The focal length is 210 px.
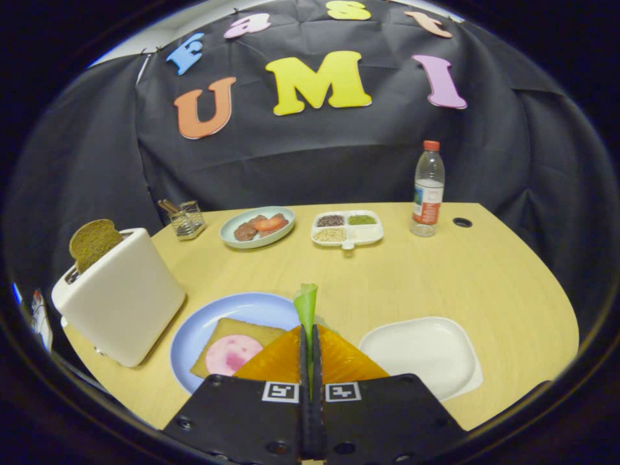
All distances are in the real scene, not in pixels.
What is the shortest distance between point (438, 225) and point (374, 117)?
481 millimetres

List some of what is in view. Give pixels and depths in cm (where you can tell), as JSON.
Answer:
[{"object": "brown bread slice", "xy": [92, 242]}, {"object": "blue plate", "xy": [201, 326], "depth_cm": 24.5}, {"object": "white tray", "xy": [424, 352], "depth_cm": 17.7}, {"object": "red cap", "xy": [432, 146], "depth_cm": 32.0}, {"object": "leafy greens", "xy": [306, 304]}, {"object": "white toaster", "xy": [121, 297]}]

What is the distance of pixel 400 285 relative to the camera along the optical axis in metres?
0.304

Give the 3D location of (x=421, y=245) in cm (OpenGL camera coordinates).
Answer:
(23.2, -3.1, -38.9)

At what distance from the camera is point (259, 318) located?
26.1 cm

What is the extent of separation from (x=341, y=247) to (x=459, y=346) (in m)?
0.316

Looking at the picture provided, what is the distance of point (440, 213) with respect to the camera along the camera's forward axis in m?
0.506

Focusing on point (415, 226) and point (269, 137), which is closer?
point (415, 226)

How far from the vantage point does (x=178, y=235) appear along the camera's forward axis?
21.34 inches

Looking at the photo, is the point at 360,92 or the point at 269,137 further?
the point at 269,137

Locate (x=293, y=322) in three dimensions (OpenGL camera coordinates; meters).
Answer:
(-0.022, -0.135, -0.248)

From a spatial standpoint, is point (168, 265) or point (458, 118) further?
point (458, 118)

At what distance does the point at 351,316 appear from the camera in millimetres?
264

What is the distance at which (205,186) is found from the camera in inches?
31.72

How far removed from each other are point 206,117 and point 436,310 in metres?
1.017

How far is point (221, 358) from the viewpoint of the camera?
163mm

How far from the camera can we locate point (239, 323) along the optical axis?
216 millimetres

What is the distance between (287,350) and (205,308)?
0.219 meters
